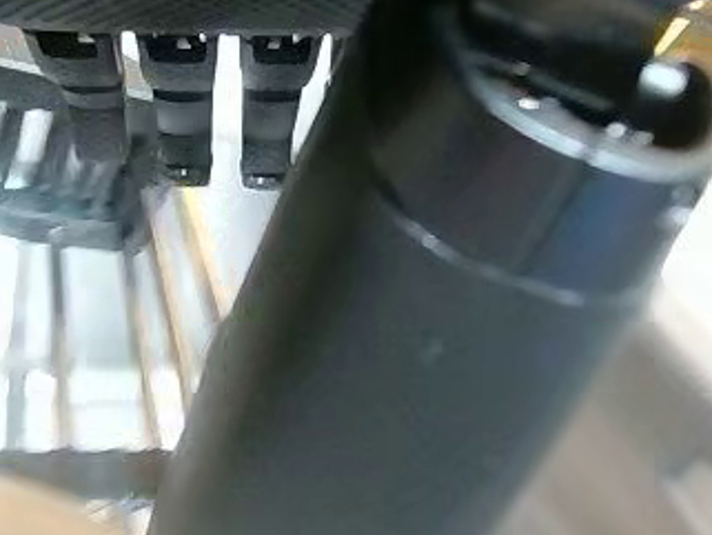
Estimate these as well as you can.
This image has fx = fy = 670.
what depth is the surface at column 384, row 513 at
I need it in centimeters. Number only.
7.4
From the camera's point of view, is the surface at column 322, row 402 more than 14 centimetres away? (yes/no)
No
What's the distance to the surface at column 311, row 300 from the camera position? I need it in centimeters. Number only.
6.3
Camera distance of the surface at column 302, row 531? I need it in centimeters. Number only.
7.8
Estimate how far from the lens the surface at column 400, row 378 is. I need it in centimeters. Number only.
6.4
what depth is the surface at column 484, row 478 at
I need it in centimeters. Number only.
7.1
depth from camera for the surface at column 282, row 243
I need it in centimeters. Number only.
6.6
